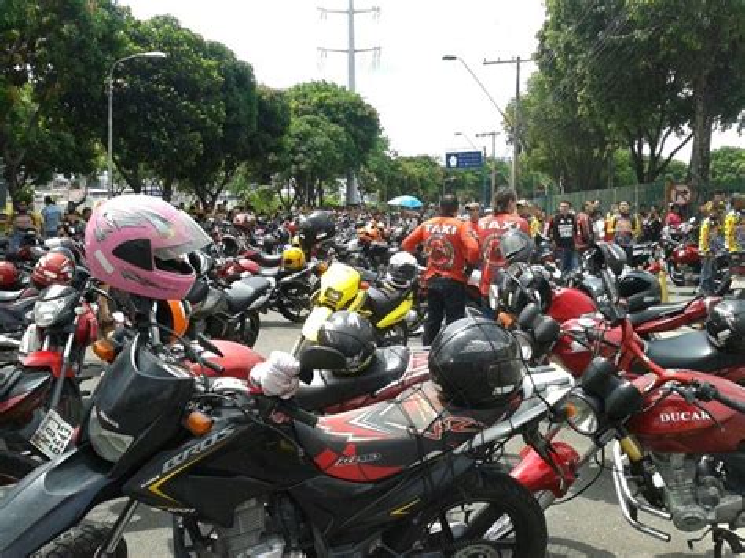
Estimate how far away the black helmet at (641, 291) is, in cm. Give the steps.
Edges: (617, 289), (661, 289)
True span: about 29.7 cm
Span in pixels = 661 - 617 = 44 px
Focal length: about 810 px
Distance = focal length * true span / span in pixels = 810 * 29.7 / 44 = 546.8 cm
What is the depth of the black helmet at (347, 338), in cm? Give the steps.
Edges: (346, 310), (346, 374)
True span: about 31.4 cm
Span in pixels = 374 - 310 = 64 px
Distance = focal length * true span / span in pixels = 810 * 31.4 / 64 = 397.4 cm
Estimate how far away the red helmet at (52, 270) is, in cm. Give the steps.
Edges: (32, 270), (74, 270)
True span: about 28.8 cm
Span in pixels = 74 - 32 = 42 px
Distance = focal length * true span / span in pixels = 810 * 28.8 / 42 = 555.4 cm
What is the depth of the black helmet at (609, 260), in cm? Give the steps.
Edges: (586, 262), (627, 262)
True span: about 21.2 cm
Span in pixels = 627 - 586 = 41 px
Distance = focal length * true span / span in pixels = 810 * 21.2 / 41 = 418.8 cm
